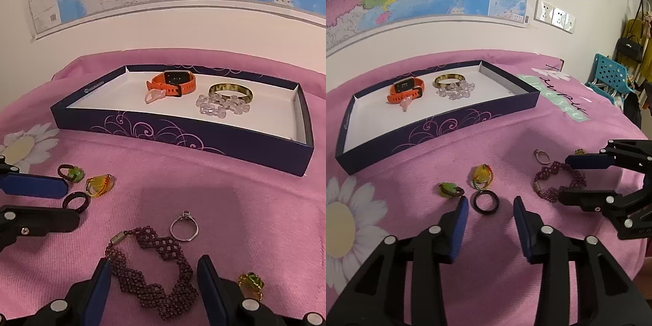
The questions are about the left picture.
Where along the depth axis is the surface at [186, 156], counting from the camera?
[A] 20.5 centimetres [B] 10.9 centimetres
A
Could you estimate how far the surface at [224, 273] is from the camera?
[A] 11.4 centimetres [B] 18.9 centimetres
A
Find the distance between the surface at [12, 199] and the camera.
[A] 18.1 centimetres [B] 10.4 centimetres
A
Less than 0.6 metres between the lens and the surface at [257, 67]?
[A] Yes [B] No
A
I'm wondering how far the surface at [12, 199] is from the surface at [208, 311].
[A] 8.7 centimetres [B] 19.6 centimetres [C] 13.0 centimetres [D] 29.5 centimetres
B
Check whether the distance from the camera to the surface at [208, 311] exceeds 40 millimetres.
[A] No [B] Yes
B
